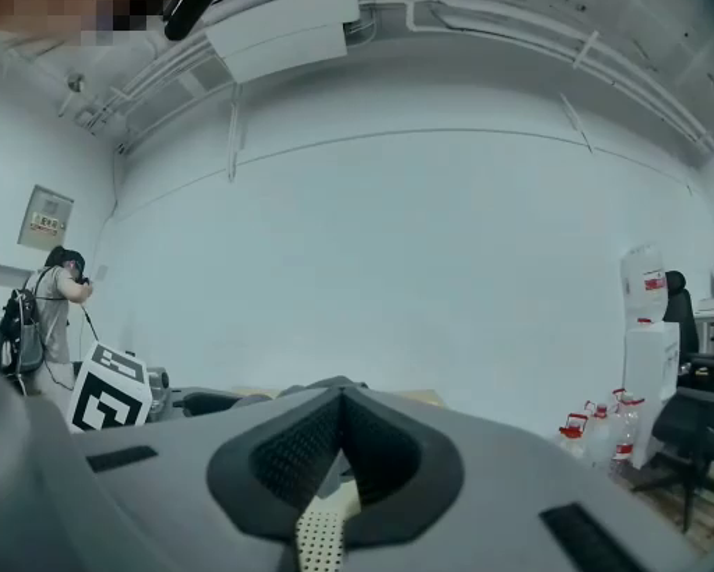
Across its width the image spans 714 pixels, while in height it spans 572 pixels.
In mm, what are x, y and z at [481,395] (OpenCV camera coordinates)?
(640, 556, 934)

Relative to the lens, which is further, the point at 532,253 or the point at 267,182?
the point at 267,182

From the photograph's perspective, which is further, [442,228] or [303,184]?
[303,184]

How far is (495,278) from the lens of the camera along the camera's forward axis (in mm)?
987

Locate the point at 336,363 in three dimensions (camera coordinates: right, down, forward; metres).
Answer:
(-0.099, 0.393, 1.029)

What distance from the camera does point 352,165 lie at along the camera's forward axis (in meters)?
1.125

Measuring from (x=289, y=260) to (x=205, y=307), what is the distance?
64.7 centimetres

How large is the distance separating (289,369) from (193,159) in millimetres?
1809

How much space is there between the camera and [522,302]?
959mm

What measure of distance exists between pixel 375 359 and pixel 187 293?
4.172ft

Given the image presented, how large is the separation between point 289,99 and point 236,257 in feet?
4.445

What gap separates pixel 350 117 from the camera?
3.955 ft

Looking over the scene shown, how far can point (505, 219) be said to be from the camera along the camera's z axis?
1.009 metres

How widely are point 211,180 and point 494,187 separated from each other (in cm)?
187.2

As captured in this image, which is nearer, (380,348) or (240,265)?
(380,348)

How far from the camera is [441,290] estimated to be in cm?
101.2

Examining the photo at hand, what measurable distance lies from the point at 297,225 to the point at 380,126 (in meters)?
0.827

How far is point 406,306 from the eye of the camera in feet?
3.353

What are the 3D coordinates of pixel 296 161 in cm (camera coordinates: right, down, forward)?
(-37.2, -78.6, 116.6)

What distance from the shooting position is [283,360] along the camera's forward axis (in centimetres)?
105.7

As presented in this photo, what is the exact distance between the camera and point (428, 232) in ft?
3.430
